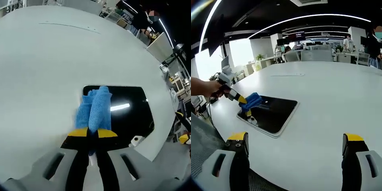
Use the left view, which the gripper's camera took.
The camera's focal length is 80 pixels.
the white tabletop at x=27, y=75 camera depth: 0.118 meters
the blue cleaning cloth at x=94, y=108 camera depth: 0.127 meters
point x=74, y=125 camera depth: 0.126 meters
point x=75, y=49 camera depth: 0.202 meters
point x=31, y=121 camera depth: 0.096 meters
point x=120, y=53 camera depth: 0.326 meters
